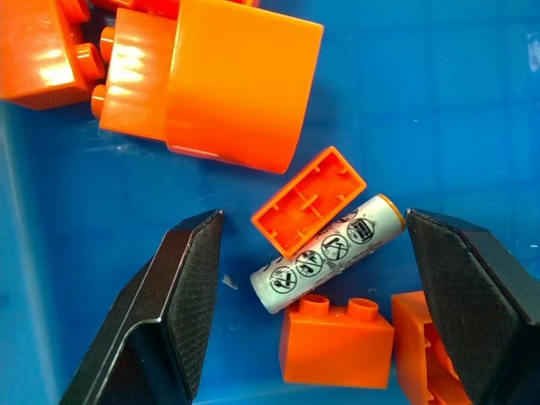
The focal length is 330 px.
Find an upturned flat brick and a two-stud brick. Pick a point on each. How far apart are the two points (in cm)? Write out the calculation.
Upturned flat brick: pixel (307, 201), depth: about 9.9 cm
Two-stud brick: pixel (338, 342), depth: about 9.8 cm
Gap in the image plane: about 4.3 cm
Depth gap = 9.9 - 9.8 = 0.1 cm
Total distance = sqrt(gap in the image plane^2 + depth gap^2) = sqrt(4.3^2 + 0.1^2) = 4.3 cm
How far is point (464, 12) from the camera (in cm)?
10.9
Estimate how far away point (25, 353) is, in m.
0.096
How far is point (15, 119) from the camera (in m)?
0.091
